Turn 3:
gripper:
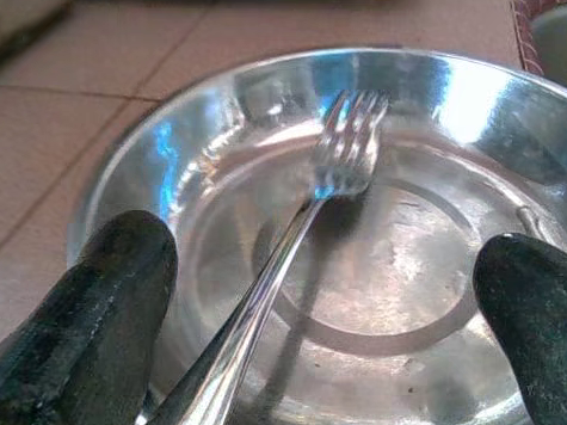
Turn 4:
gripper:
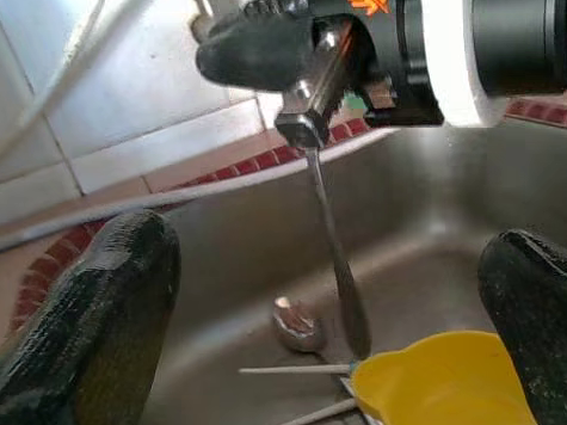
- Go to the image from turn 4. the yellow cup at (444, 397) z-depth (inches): 12.7
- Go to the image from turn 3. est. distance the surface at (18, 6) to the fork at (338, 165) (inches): 7.5
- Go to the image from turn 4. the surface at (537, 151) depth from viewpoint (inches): 15.9
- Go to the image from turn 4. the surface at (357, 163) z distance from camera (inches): 17.9
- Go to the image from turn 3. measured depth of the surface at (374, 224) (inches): 6.6
